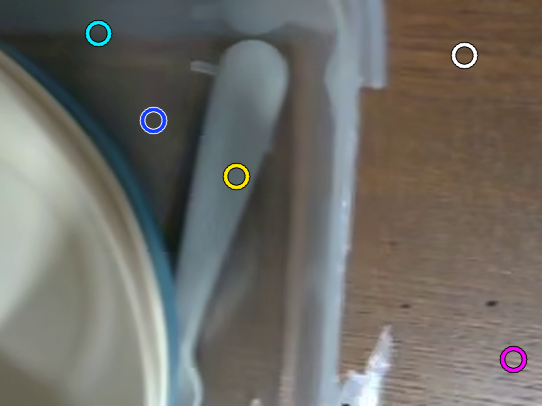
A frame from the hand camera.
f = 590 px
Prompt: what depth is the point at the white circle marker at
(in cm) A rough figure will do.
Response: 20 centimetres.

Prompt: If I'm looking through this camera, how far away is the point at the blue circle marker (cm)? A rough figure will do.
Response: 20 centimetres.

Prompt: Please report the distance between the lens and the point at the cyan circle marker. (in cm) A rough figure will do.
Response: 20 centimetres.

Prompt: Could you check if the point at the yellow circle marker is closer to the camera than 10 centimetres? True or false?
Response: False.

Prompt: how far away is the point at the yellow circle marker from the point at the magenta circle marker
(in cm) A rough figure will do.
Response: 11 centimetres.

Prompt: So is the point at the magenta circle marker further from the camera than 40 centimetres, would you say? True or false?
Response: False.

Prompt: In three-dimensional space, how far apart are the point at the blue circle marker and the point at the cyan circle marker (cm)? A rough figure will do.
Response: 3 centimetres.

